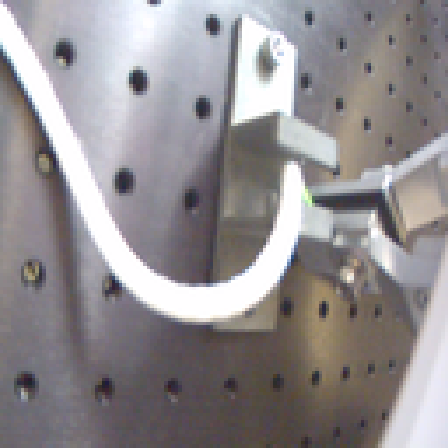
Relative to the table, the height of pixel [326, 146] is 1.1 inches.
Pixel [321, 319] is 0.0 inches above the table.
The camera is 4.2 inches above the table.
